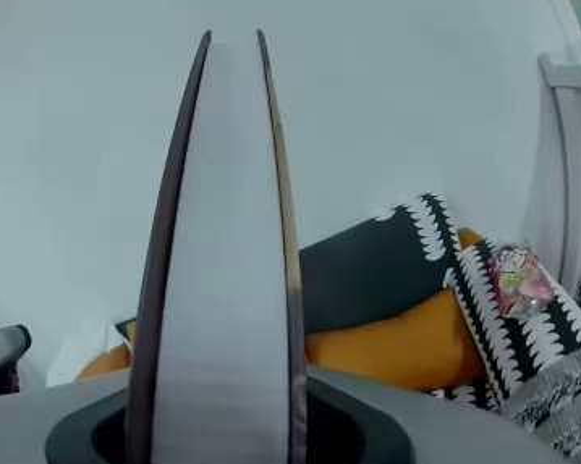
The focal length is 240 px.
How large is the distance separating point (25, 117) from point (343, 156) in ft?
3.099

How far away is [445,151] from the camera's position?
50.1 centimetres

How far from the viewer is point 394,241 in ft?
1.690

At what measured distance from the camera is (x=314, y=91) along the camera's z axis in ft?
1.522

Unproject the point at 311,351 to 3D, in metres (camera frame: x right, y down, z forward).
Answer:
(0.054, 0.259, 0.510)

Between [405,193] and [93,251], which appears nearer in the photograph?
[405,193]

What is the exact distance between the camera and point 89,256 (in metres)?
0.630

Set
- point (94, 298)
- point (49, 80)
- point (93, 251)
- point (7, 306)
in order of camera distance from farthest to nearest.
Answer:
point (7, 306) → point (94, 298) → point (93, 251) → point (49, 80)

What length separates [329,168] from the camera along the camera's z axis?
20.68 inches

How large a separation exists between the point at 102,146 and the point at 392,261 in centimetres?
75.3

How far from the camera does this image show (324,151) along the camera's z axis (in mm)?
511

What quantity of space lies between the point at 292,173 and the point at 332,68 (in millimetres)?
229

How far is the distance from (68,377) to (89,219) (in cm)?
67.1

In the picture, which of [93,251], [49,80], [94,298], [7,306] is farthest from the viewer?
[7,306]

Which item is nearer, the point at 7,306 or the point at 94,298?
the point at 94,298

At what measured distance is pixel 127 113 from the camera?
0.471 meters

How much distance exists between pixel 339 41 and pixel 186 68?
31.7 cm

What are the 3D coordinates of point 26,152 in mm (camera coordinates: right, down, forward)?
(-835, -280, 487)

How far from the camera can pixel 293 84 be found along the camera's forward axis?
45.9 cm

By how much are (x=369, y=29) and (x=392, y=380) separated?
0.666 m

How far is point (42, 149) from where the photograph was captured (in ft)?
1.606

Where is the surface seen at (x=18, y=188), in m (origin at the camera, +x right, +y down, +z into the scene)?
(-0.953, -0.175, 0.533)

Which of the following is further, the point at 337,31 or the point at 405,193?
the point at 405,193
